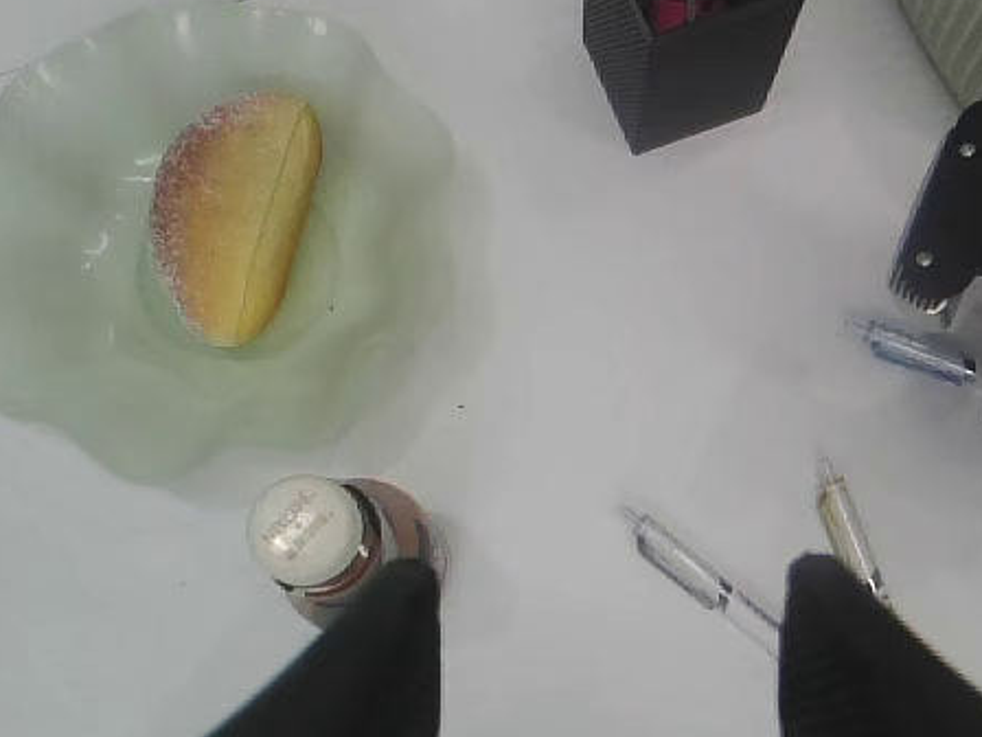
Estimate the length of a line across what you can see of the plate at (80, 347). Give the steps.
True size ≈ 20.3 cm
Edges: (149, 10), (251, 444)
Size in the image = √((251 − 149)² + (444 − 10)²) = 446 px
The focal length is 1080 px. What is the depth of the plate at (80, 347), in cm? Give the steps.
Distance = focal length × true size ÷ size in the image = 1080 × 20.3 ÷ 446 = 49.2 cm
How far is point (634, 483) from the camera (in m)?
0.49
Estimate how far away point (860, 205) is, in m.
0.53
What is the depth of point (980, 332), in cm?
51.7
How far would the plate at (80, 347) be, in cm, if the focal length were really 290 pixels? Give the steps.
Distance = focal length × true size ÷ size in the image = 290 × 20.3 ÷ 446 = 13.2 cm
